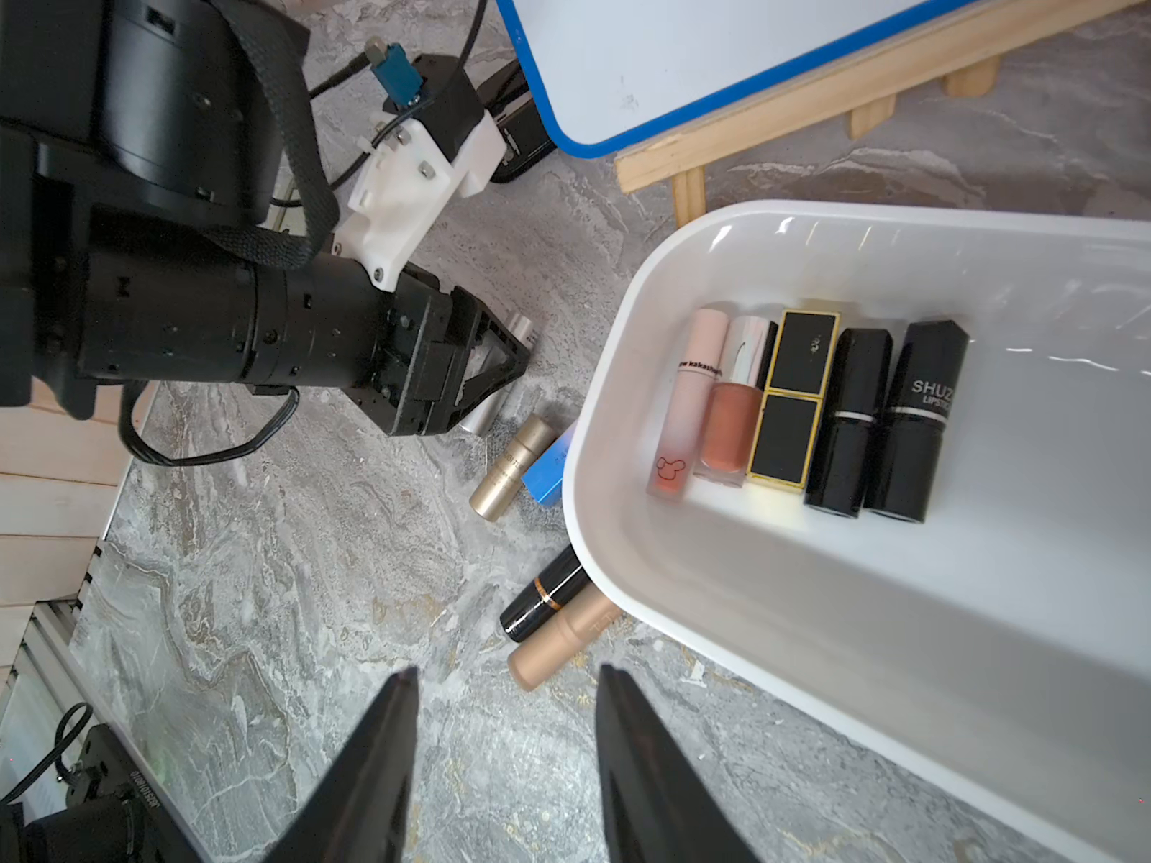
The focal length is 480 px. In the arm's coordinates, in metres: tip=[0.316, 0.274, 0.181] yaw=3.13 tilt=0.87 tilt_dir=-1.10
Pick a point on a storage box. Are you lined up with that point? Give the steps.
Storage box: at (896, 656)
Spot straight below the gripper: (690, 629)
Offset right in the picture ≈ 0.079 m
Offset up in the picture ≈ -0.006 m
Picture right, in the arm's axes = (cos(yaw), sin(yaw)) = (cos(3.13), sin(3.13)) = (-1.000, 0.012)
Picture up, in the arm's axes = (-sin(yaw), cos(yaw)) = (-0.012, -1.000)
Move = offset right × picture right + offset up × picture up = 0.079 × (-1.000, 0.012) + (-0.006) × (-0.012, -1.000) = (-0.079, 0.007) m
Target = tip + move = (0.316, 0.274) + (-0.079, 0.007) = (0.237, 0.281) m
Length of the move = √((-0.079)² + 0.007²) = 0.079 m
Lined up (within 0.02 m)? 0.079 ≥ 0.02, so no
